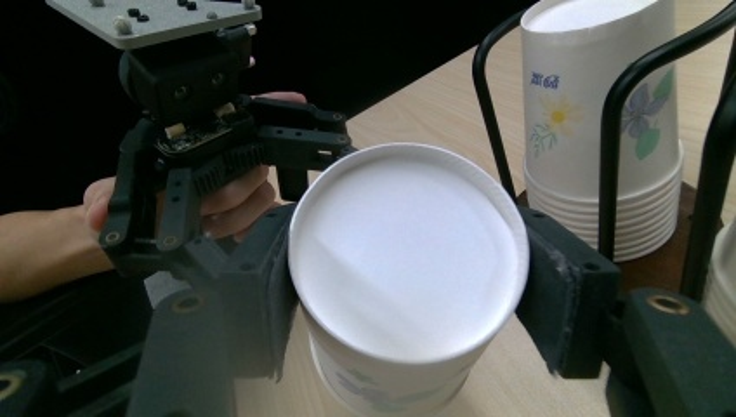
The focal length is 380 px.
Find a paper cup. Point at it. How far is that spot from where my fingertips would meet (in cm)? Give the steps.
Where the fingertips would meet: at (397, 230), depth ~ 11.2 cm
Paper cup: at (410, 244), depth ~ 8.2 cm
Forward = object depth - fingertip depth = 8.2 - 11.2 = -3.0 cm
Right of the fingertips ~ 0.1 cm
Down from the fingertips ~ 0.1 cm
Distance = sqrt(forward**2 + right**2 + down**2) = sqrt((-3.0)**2 + 0.1**2 + 0.1**2) = 3.0 cm
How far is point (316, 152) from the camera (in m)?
0.197
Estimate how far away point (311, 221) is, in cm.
8.4
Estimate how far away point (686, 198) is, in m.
0.210
